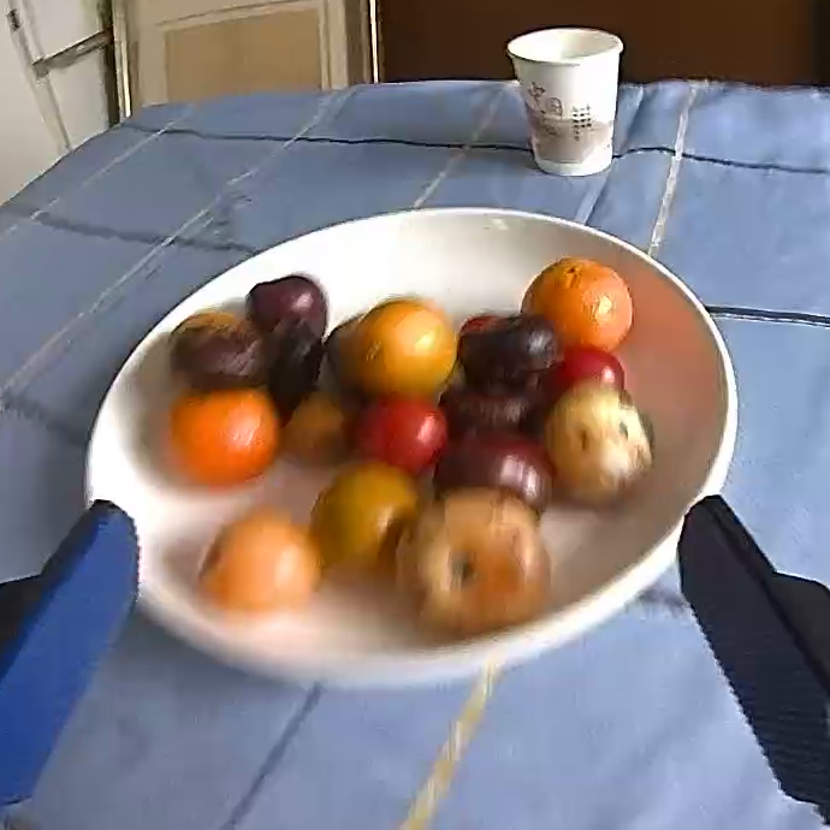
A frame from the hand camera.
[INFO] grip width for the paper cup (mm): 60
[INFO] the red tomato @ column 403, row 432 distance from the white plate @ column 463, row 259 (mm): 149
